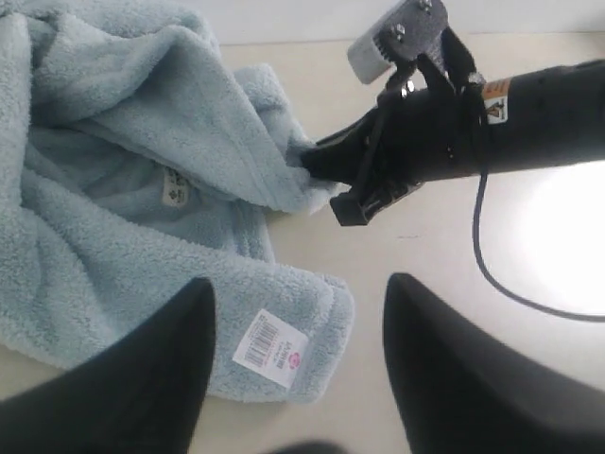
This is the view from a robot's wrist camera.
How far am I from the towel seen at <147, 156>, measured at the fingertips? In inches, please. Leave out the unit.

7.9

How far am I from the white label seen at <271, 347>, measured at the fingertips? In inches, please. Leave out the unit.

5.7

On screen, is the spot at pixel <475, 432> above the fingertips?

no

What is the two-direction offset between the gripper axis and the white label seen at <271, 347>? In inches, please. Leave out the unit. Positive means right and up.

(-0.7, -3.6)

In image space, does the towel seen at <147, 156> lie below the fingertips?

no

